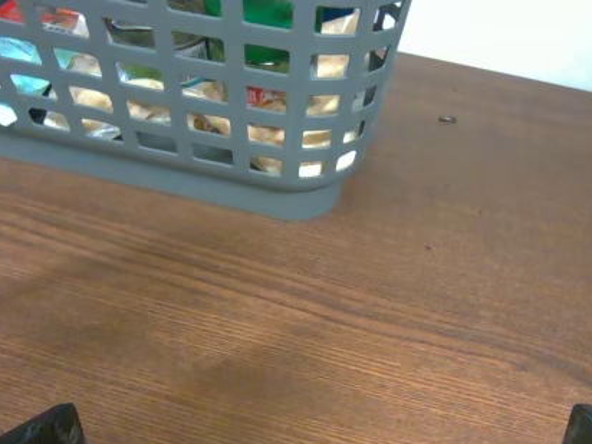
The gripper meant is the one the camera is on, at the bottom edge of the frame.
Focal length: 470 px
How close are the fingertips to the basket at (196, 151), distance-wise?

25.7 centimeters

